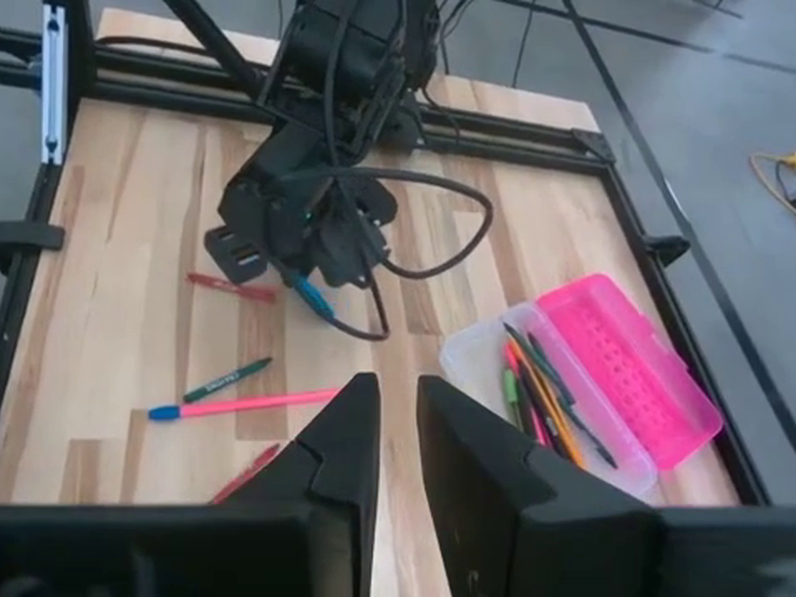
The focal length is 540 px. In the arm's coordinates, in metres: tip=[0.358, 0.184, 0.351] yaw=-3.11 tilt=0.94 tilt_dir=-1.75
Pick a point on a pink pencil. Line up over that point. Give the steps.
Pink pencil: at (168, 413)
Going straight down, the gripper lands at: (231, 570)
Offset right in the picture ≈ -0.065 m
Offset up in the picture ≈ 0.117 m
Picture right, in the arm's axes = (cos(yaw), sin(yaw)) = (cos(-3.11), sin(-3.11)) = (-1.000, -0.032)
Picture up, in the arm's axes = (-sin(yaw), cos(yaw)) = (0.032, -1.000)
Move = offset right × picture right + offset up × picture up = -0.065 × (-1.000, -0.032) + 0.117 × (0.032, -1.000) = (0.069, -0.115) m
Goal = tip + move = (0.358, 0.184) + (0.069, -0.115) = (0.427, 0.069) m
Distance to move = √(0.069² + (-0.115)²) = 0.134 m
Already lined up (within 0.02 m)? 0.134 ≥ 0.02, so no
